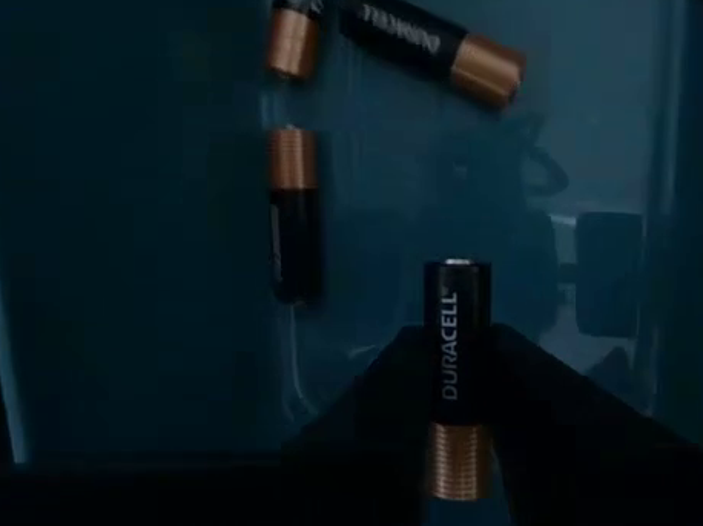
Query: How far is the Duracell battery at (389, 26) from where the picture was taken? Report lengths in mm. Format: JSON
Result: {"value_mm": 124}
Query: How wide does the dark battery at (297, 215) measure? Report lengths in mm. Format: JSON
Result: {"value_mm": 13}
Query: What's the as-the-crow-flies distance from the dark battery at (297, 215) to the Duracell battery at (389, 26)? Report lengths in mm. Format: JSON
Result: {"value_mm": 54}
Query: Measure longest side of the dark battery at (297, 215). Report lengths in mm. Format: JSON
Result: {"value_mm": 47}
